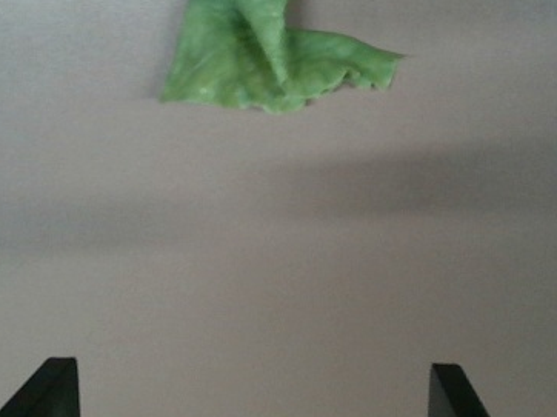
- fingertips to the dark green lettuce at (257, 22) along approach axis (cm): 10.8
